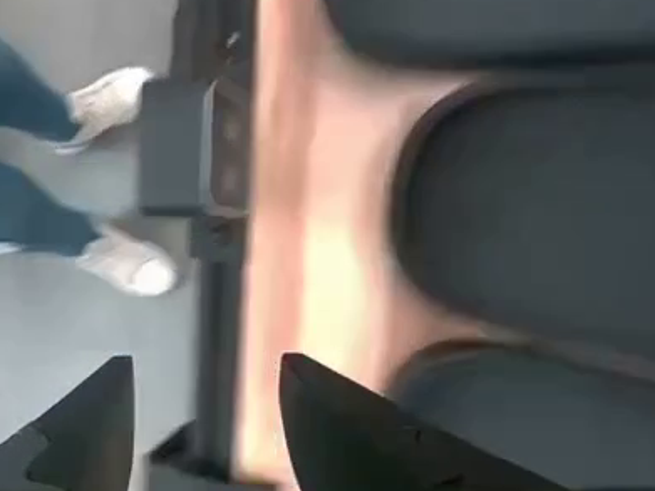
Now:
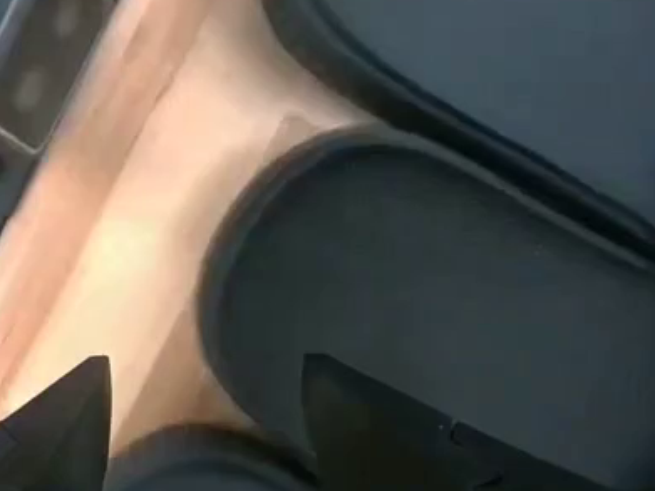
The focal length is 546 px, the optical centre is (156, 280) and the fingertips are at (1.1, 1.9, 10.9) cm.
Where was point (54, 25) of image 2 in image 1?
[225, 136]
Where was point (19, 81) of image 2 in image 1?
[222, 176]
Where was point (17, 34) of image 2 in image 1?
[212, 154]
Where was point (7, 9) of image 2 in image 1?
[201, 139]
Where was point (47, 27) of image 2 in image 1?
[222, 139]
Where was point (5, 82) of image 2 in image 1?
[216, 182]
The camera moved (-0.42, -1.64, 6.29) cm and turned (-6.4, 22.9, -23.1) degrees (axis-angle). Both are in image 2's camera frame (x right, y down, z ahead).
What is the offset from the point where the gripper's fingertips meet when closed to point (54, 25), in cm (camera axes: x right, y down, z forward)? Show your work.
In image 1: (225, 136)
Lens distortion: small
With the camera's turn undone = (225, 136) rotated by (6.4, -22.9, 23.1) degrees = (75, 64)
Parallax in y = 64 − 25 = 39 px
Pixels from centre = 64 − 280 = -216 px
Depth = (focal length × move down − pixels from centre × move ahead) / parallax = (546 × (-1.64) − (-216) × 6.29) / 39 = (-895.44 − (-1358.64)) / 39 = 463.2 / 39 = 11.9 cm
Right of the camera = (x − centre x) × depth / focal length = (54 − 156) × 11.9 / 546 = -2.2 cm
Down from the camera = (y − centre y) × depth / focal length = (25 − 280) × 11.9 / 546 = -5.6 cm
Offset = (right, down, depth) − fingertips = (-2.2, -5.6, 11.9) − (1.1, 1.9, 10.9) = (-3.3, -7.5, 1.0) cm
Between the fingers? no
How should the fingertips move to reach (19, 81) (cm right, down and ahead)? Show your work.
In image 1: (222, 176)
Lens distortion: small
With the camera's turn undone = (222, 176) rotated by (6.4, -22.9, 23.1) degrees = (55, 101)
Parallax in x = 55 − 19 = 36 px
Pixels from centre = 55 − 156 = -101 px
Depth = (focal length × move right − pixels from centre × move ahead) / parallax = (546 × (-0.42) − (-101) × 6.29) / 36 = (-229.32 − (-635.29)) / 36 = 405.97 / 36 = 11.3 cm
Right of the camera = (x − centre x) × depth / focal length = (19 − 156) × 11.3 / 546 = -2.8 cm
Down from the camera = (y − centre y) × depth / focal length = (81 − 280) × 11.3 / 546 = -4.1 cm
Offset = (right, down, depth) − fingertips = (-2.8, -4.1, 11.3) − (1.1, 1.9, 10.9) = (-3.9, -6.0, 0.4) cm
Between the fingers? no
